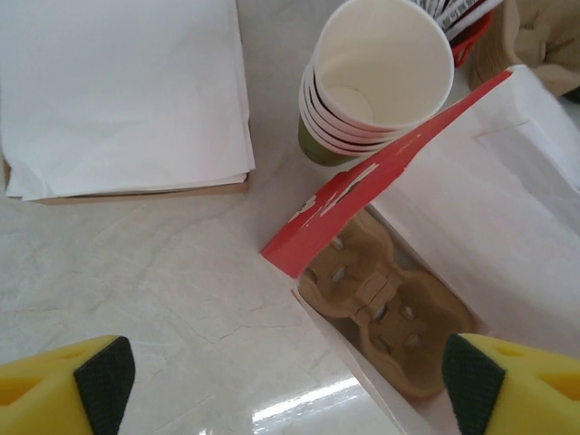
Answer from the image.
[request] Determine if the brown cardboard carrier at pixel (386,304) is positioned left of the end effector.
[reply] No.
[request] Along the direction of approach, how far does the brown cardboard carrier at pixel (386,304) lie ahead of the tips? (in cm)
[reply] 22.3 cm.
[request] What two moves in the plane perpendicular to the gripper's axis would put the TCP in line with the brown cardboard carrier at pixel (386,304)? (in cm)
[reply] 10.5 cm right, 16.8 cm down.
